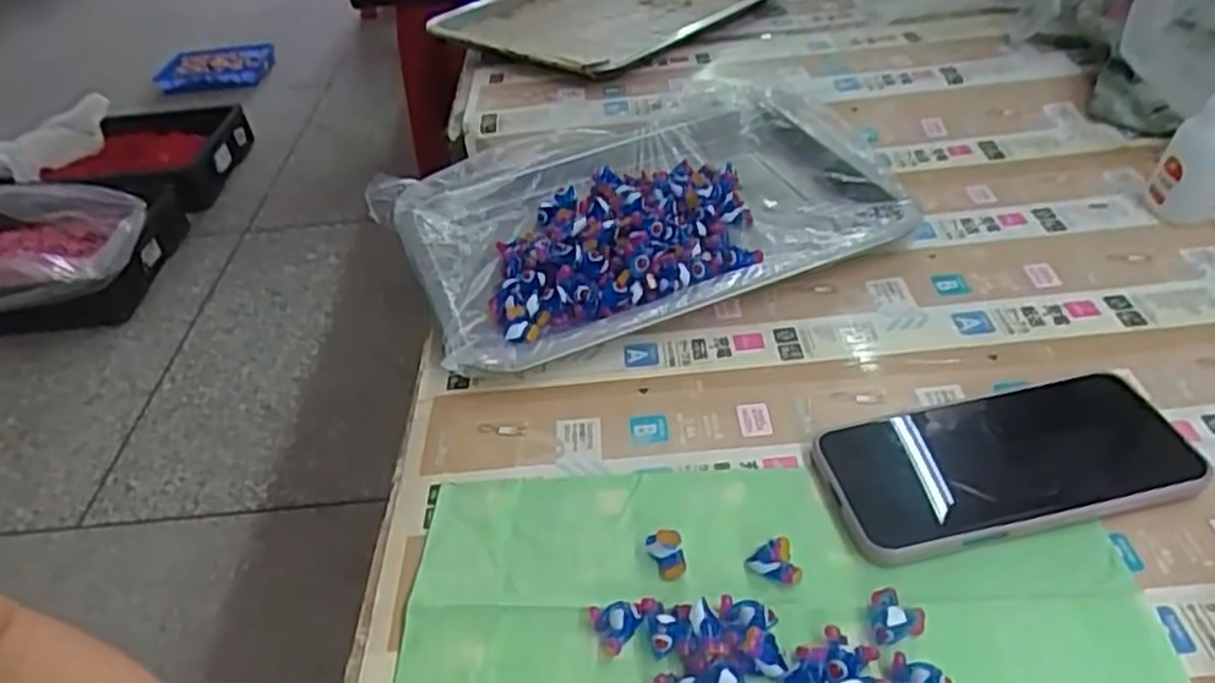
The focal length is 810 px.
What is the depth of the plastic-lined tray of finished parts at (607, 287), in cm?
54.9
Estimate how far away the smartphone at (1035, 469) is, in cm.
37.6
